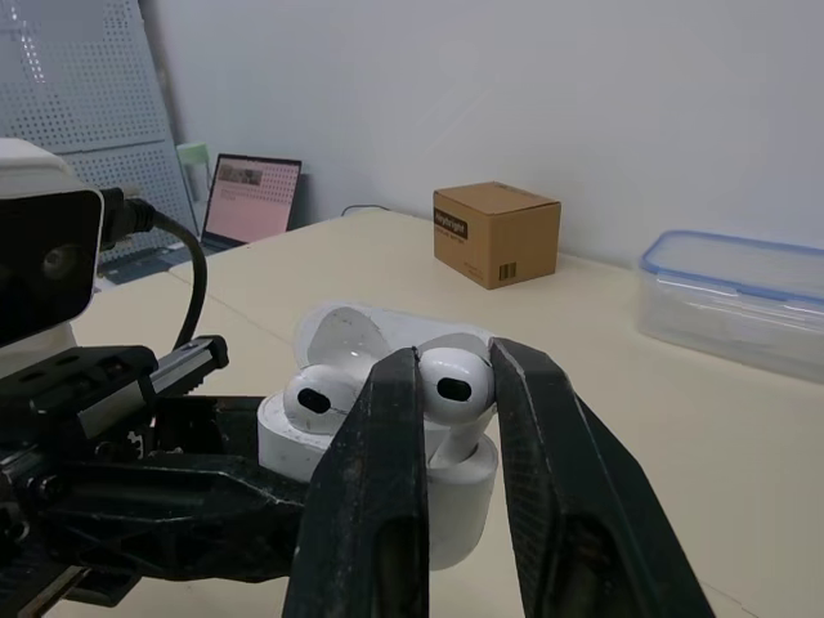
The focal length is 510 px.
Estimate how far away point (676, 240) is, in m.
0.530
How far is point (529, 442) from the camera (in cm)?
6.9
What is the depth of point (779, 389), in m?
0.413
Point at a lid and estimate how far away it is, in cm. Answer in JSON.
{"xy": [491, 198], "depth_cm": 63.7}
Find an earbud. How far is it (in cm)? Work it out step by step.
Location: (318, 398)
Opposite edges: (302, 431), (334, 367)
Apparent size = √((334 - 302)² + (431 - 367)²) = 72 px
Real size ≈ 1.4 cm
Distance = focal length × real size / apparent size = 510 × 1.4 / 72 = 9.9 cm
